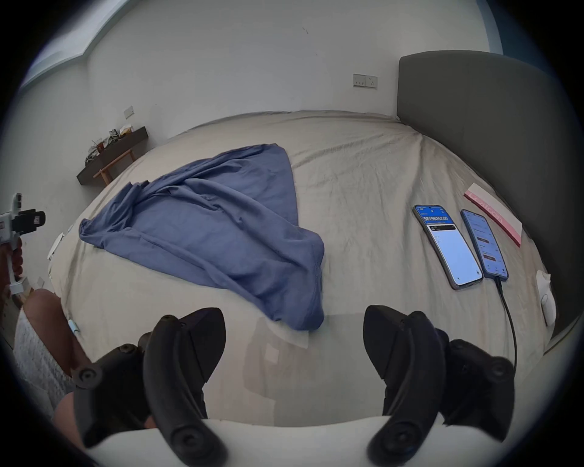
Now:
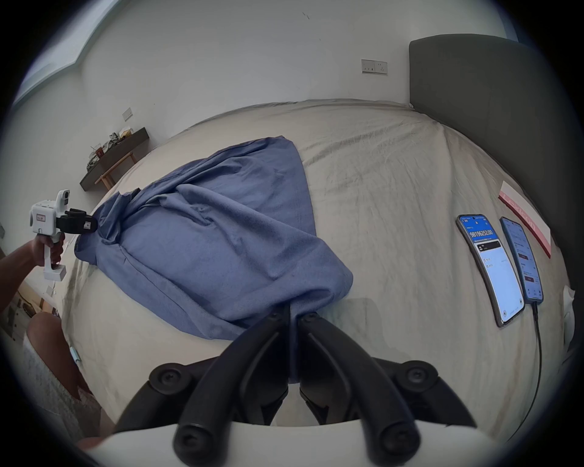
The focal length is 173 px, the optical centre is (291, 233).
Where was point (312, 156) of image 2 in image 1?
[299, 161]
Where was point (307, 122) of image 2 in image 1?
[298, 132]
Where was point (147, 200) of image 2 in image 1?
[157, 190]
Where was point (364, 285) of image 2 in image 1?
[329, 246]
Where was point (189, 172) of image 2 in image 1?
[196, 169]
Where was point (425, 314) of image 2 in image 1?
[377, 268]
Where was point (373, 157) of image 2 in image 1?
[349, 162]
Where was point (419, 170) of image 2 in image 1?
[387, 172]
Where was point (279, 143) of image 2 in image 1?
[273, 149]
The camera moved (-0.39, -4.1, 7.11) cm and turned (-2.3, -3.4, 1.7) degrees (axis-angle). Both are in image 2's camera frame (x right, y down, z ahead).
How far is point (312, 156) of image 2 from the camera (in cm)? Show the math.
Match in image 1: (299, 161)
Lens distortion: small
Without the rotation = (299, 161) rotated by (2.3, 3.4, -1.7) degrees = (307, 152)
Shift in x = 307 - 312 = -5 px, too small to triangulate
Depth by eye ≈ 31.8 cm
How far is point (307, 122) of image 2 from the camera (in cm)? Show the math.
Match in image 1: (298, 132)
Lens distortion: too large to triangulate
Depth by eye ≈ 50.0 cm
